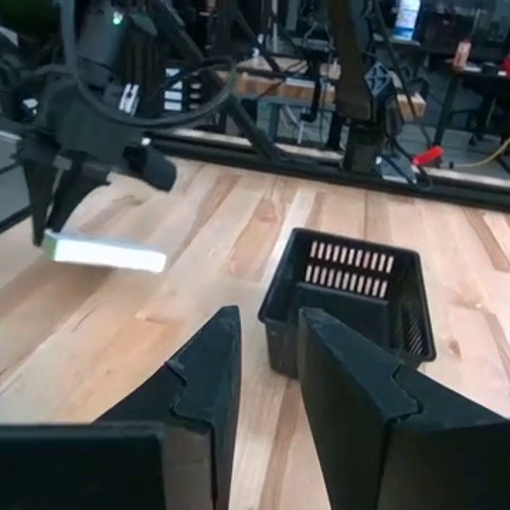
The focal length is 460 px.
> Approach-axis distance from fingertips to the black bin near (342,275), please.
12in.
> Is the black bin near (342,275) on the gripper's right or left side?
Right.
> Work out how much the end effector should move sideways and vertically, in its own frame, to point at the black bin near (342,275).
3in to the right; 5in down.
